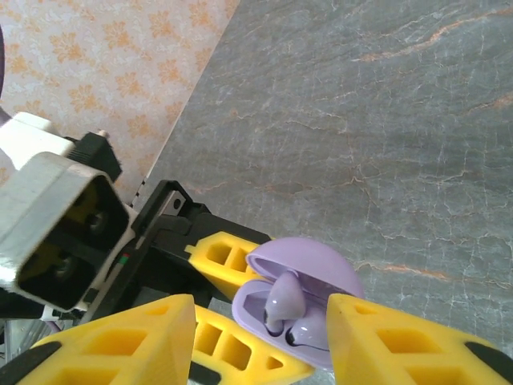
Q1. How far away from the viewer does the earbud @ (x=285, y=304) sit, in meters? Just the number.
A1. 0.106

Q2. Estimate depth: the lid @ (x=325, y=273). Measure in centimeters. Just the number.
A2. 10.8

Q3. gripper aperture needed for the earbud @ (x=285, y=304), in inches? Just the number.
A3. 0.5

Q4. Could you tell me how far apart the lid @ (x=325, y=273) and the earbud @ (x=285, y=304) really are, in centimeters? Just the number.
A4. 1.7

